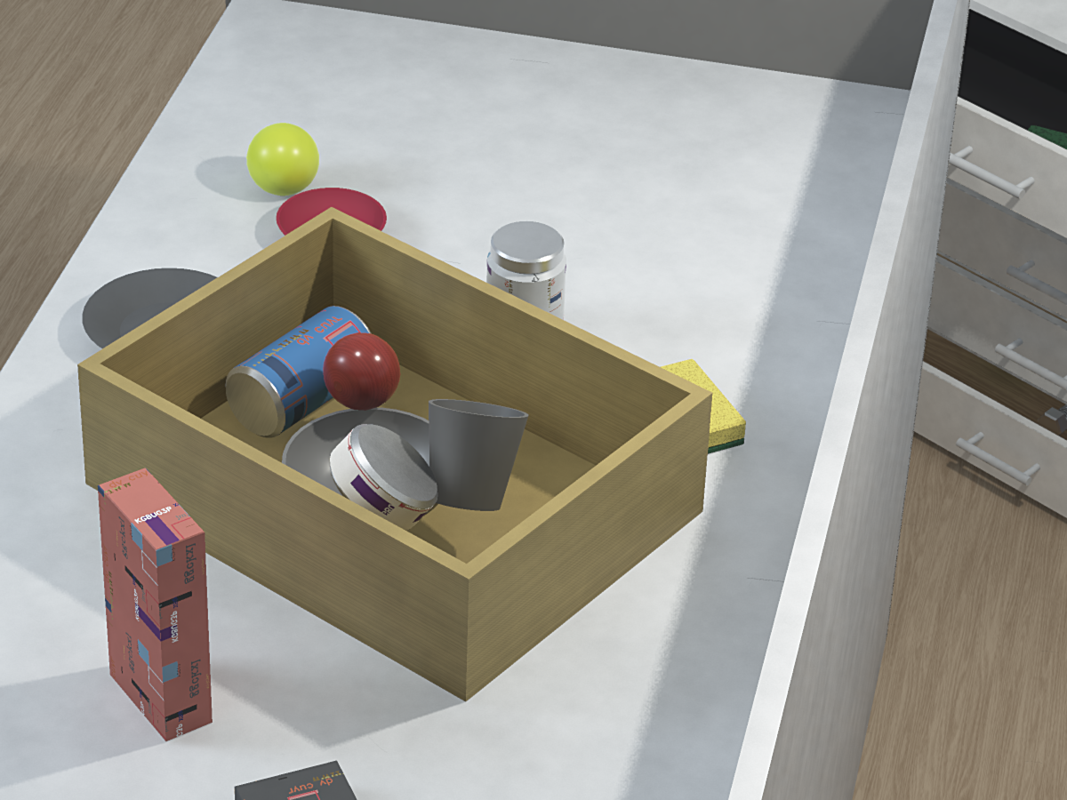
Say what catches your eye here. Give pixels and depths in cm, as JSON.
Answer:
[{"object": "can", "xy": [288, 374], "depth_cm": 257.0}, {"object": "ball", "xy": [283, 159], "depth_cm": 285.0}]

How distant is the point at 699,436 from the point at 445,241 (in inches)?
17.76

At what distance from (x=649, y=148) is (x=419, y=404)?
466mm

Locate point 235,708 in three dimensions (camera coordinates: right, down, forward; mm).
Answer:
(-222, 230, 2339)

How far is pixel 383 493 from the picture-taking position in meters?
2.38

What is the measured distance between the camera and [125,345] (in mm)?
2498

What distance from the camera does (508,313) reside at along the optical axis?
8.415 feet

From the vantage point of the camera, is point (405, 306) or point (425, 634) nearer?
point (425, 634)

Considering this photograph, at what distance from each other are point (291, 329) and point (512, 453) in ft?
1.04

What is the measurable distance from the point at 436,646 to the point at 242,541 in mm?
197

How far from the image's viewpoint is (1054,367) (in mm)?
3658

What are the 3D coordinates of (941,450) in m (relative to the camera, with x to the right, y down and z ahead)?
(0.491, 0.060, 3.789)

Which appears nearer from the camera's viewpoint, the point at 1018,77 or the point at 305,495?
the point at 305,495

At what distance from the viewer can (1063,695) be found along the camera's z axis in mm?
3443

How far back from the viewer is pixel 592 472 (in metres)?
2.39

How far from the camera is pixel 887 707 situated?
3.42m

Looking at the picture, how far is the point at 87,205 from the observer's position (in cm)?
415.6
